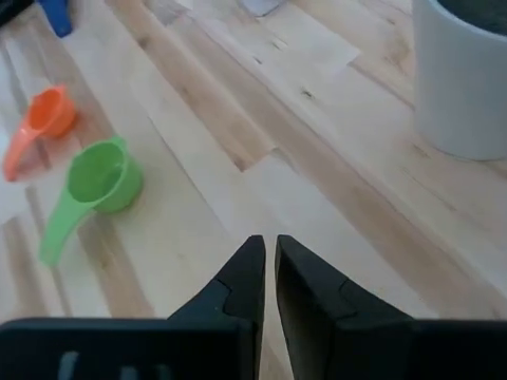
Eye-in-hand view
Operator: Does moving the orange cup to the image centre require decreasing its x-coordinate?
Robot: no
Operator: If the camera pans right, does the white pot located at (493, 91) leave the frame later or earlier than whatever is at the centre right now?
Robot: later
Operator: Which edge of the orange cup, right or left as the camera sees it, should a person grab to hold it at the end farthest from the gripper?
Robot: left
